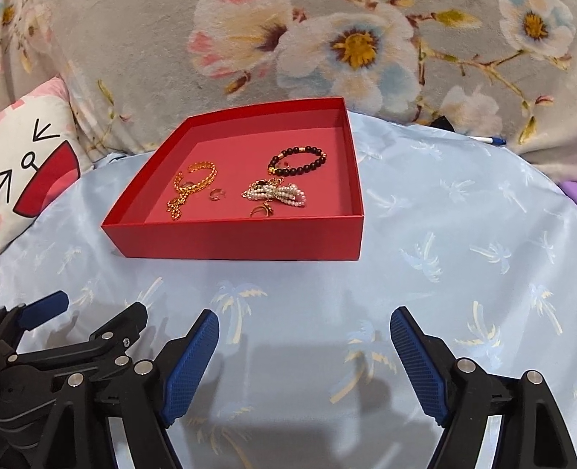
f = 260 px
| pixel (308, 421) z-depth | 4.7 in |
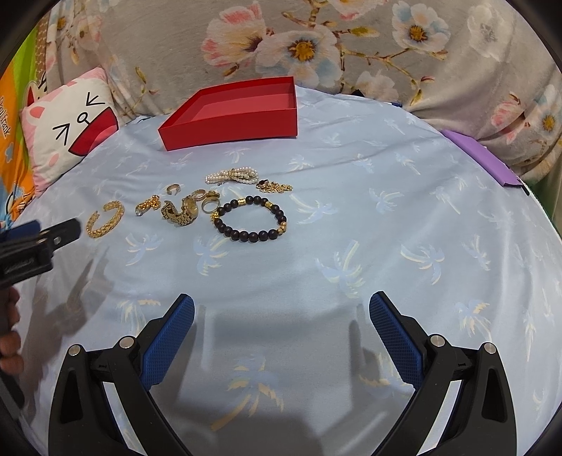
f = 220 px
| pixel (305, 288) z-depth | 5.8 in |
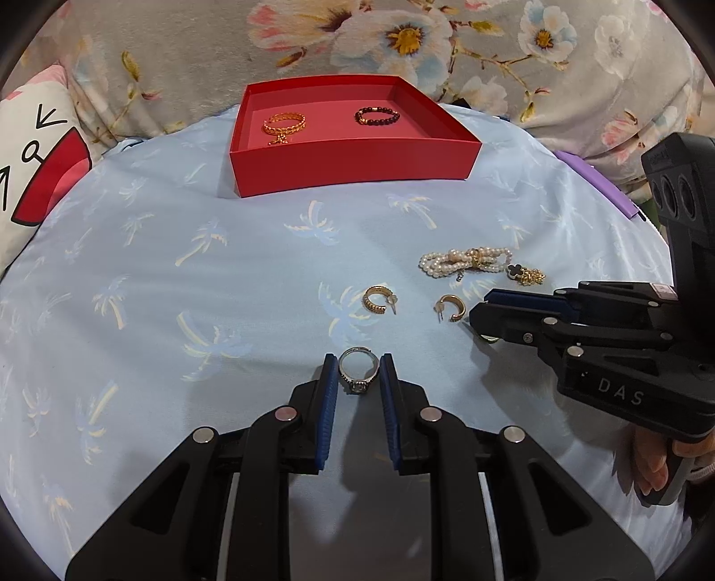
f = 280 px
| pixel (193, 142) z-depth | 11.4 in |
